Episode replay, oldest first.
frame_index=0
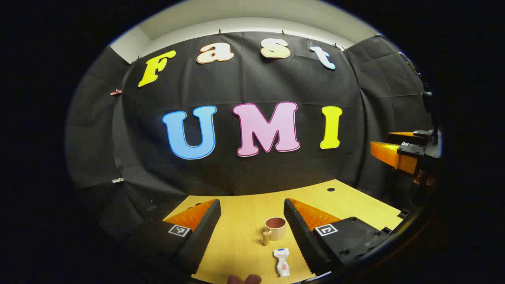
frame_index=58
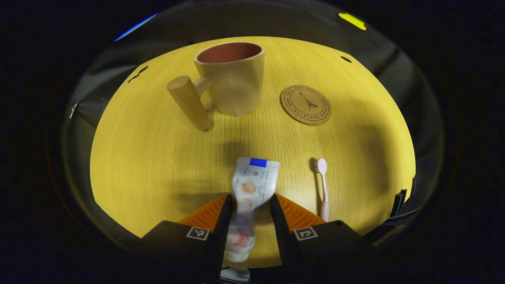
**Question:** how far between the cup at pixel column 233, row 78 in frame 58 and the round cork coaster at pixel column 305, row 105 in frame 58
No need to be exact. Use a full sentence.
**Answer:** As the crow flies, the cup at pixel column 233, row 78 in frame 58 to the round cork coaster at pixel column 305, row 105 in frame 58 is 5 inches.

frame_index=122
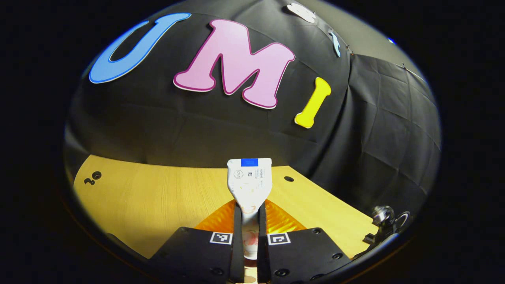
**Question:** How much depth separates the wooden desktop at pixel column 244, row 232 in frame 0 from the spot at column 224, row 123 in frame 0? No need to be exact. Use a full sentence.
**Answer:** Measured from the camera, the spot at column 224, row 123 in frame 0 sits behind the wooden desktop at pixel column 244, row 232 in frame 0 by 10 inches.

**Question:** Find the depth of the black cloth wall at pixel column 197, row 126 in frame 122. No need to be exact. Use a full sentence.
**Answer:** The black cloth wall at pixel column 197, row 126 in frame 122 appears at a camera distance of 14 inches.

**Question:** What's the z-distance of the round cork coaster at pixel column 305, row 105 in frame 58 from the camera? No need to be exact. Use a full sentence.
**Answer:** The depth of the round cork coaster at pixel column 305, row 105 in frame 58 is 7 inches.

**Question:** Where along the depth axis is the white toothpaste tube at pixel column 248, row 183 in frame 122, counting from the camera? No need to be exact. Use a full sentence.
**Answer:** The image puts the white toothpaste tube at pixel column 248, row 183 in frame 122 at a depth of 5 inches.

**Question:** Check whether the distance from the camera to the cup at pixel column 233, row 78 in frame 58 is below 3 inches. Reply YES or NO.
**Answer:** NO

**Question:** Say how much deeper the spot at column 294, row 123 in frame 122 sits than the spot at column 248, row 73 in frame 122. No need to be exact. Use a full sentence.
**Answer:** Relative to the camera, the spot at column 294, row 123 in frame 122 is deeper than the spot at column 248, row 73 in frame 122 by 8 inches.

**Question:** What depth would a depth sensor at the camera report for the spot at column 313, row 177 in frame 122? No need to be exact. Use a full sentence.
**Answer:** The distance between the lens and the spot at column 313, row 177 in frame 122 is 32 inches.

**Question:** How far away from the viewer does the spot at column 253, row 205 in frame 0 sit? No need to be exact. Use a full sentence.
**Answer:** The spot at column 253, row 205 in frame 0 sits 23 inches from the camera.

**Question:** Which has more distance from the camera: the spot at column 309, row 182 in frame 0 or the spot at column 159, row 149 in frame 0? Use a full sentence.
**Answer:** Of the two, the spot at column 159, row 149 in frame 0 and the spot at column 309, row 182 in frame 0, the farther is the spot at column 309, row 182 in frame 0.

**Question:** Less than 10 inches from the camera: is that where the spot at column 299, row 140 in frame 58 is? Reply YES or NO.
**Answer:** YES

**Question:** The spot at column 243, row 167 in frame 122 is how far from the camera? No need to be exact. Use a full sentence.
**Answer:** Measured from the camera, the spot at column 243, row 167 in frame 122 is 5 inches away.

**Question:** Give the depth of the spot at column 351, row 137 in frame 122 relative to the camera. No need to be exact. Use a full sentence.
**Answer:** The distance from the camera to the spot at column 351, row 137 in frame 122 comes out to 28 inches.

